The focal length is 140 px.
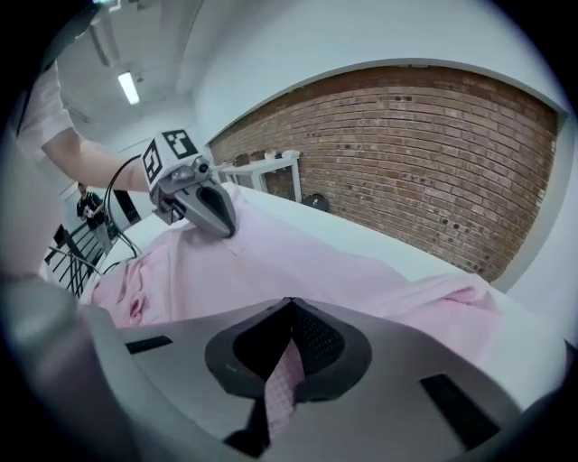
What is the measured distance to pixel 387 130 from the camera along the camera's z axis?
678mm

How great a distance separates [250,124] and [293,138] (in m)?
0.86

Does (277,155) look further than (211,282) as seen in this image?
Yes

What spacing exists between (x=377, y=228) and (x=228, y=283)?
50.86 inches

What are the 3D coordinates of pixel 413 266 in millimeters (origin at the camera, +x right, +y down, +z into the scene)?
(139, 38, 124)

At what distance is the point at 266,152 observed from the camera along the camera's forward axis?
1626 mm

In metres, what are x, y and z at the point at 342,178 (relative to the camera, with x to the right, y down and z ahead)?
(0.451, -0.496, 1.128)

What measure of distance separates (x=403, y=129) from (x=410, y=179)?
34.0cm

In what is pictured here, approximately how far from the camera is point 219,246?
19.0cm

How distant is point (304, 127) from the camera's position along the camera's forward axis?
3.630 feet

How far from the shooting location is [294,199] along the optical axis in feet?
5.63

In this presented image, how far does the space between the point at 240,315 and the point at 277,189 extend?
1.94 meters

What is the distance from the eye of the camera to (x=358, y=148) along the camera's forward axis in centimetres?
89.9

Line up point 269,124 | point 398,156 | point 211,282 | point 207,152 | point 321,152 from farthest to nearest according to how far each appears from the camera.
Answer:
point 207,152, point 269,124, point 321,152, point 398,156, point 211,282

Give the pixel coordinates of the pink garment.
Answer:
(281, 383)

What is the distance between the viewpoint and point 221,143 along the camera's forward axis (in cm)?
249.0

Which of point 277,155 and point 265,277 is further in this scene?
point 277,155

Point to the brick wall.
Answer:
(433, 152)

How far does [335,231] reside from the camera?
20.4 cm
